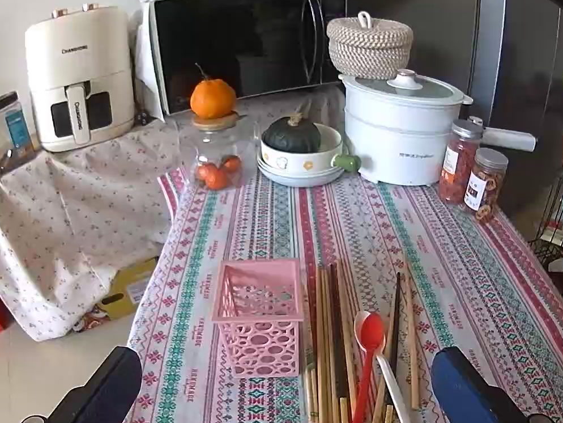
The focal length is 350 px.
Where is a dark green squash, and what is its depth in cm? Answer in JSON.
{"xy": [293, 133], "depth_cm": 59.1}
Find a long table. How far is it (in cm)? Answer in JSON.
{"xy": [497, 276], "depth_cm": 44.5}
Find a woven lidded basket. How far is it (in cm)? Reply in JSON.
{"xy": [369, 43], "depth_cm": 52.9}
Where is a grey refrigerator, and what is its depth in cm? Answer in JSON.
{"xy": [525, 9], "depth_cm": 53.7}
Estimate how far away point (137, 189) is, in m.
0.729
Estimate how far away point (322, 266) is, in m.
0.477
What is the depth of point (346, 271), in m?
0.469
